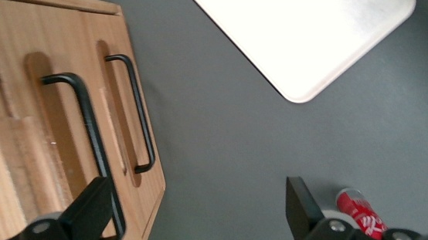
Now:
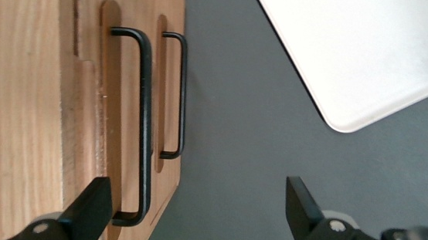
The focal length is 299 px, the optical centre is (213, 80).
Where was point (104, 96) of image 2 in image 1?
[53, 142]
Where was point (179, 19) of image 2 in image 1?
[122, 36]
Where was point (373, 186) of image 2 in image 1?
[340, 142]
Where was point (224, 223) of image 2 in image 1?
[217, 211]
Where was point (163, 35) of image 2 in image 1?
[106, 60]
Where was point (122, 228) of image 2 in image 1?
out of view
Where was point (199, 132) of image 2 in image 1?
[172, 135]
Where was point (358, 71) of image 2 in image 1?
[302, 43]
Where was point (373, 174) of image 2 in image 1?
[337, 131]
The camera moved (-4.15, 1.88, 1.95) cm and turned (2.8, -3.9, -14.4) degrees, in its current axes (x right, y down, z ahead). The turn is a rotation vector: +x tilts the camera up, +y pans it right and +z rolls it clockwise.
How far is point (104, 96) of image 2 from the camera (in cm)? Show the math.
In image 1: (53, 142)
Lens distortion: small
Corrected for the turn = (53, 142) rotated by (-2.8, 3.9, 14.4) degrees = (65, 116)
Parallax in x = 65 − 104 = -39 px
Pixels from centre = 65 − 213 = -148 px
Depth = (focal length × move right − pixels from centre × move ahead) / parallax = (299 × (-4.15) − (-148) × 1.95) / (-39) = (-1240.85 − (-288.6)) / (-39) = -952.25 / (-39) = 24.4 cm
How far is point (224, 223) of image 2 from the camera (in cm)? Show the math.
In image 1: (217, 211)
Lens distortion: small
Corrected for the turn = (217, 211) rotated by (-2.8, 3.9, 14.4) degrees = (202, 228)
Parallax in x = 202 − 224 = -22 px
Pixels from centre = 202 − 213 = -11 px
Depth = (focal length × move right − pixels from centre × move ahead) / parallax = (299 × (-4.15) − (-11) × 1.95) / (-22) = (-1240.85 − (-21.45)) / (-22) = -1219.4 / (-22) = 55.4 cm
